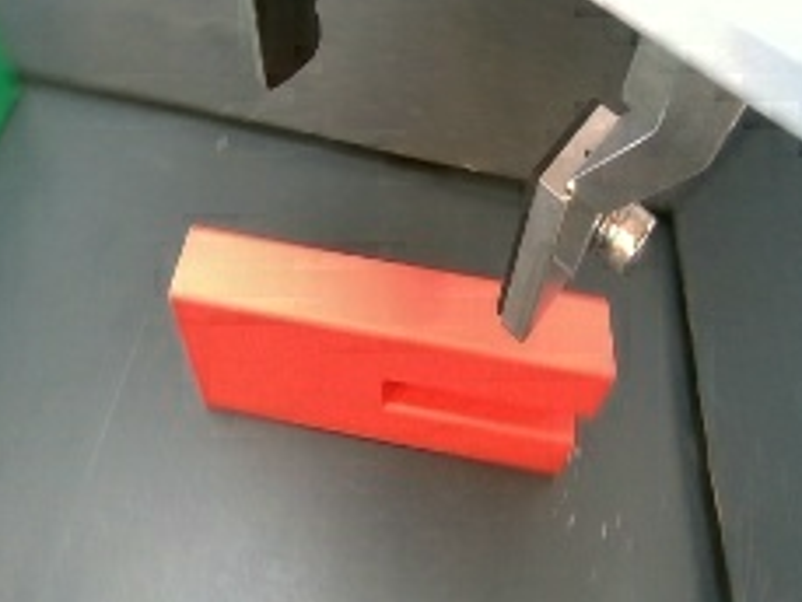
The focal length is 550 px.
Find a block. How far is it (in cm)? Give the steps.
Pixel: (386, 351)
Endpoints: (177, 314), (604, 391)
Apparent size = sqrt((604 - 177)**2 + (391 - 314)**2) = 434 px
True size ~ 14.8 cm
Distance from the camera = focal length * true size / apparent size = 550 * 14.8 / 434 = 18.8 cm
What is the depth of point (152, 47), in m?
0.31
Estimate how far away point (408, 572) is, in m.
0.21
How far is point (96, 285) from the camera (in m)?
0.26
